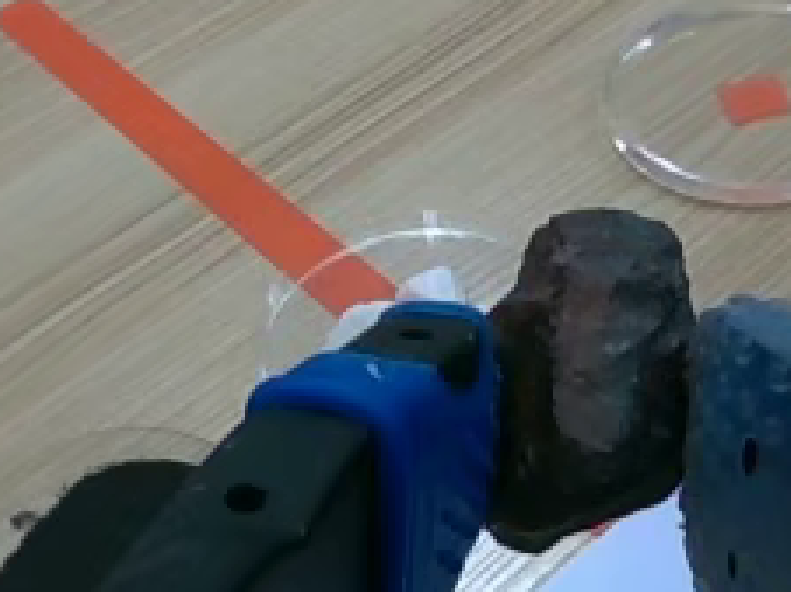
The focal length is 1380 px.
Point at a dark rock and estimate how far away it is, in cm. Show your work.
Location: (600, 317)
Opposite edges: (593, 211), (593, 527)
Span in pixels = 527 - 211 = 316 px
Physical span: about 3.6 cm
Distance from the camera = focal length * physical span / span in pixels = 1380 * 3.6 / 316 = 15.7 cm
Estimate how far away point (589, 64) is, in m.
0.458
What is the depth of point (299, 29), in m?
0.484
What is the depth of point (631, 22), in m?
0.469
